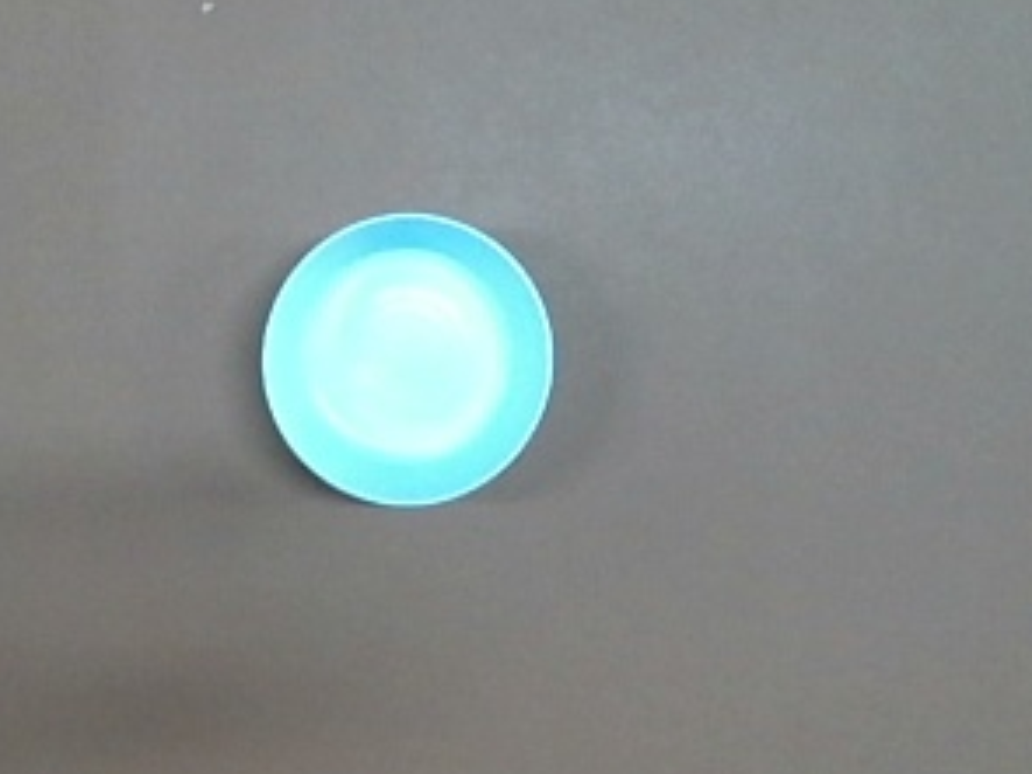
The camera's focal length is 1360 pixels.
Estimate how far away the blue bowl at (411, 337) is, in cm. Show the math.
Real size ≈ 12.1 cm
Edges: (407, 215), (407, 506)
Size in the image = 506 − 215 = 291 px
Distance from the camera = focal length × real size / size in the image = 1360 × 12.1 / 291 = 56.5 cm
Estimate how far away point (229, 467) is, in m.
0.610
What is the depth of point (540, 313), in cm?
55.9
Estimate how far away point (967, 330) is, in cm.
58.7
